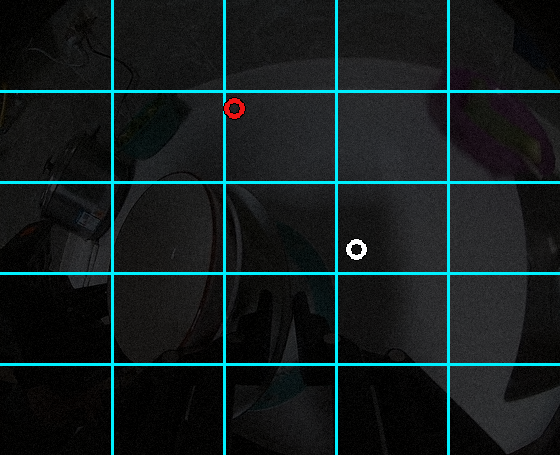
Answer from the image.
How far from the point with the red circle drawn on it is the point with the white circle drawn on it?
35.5 centimeters

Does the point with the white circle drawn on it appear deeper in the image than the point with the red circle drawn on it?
no

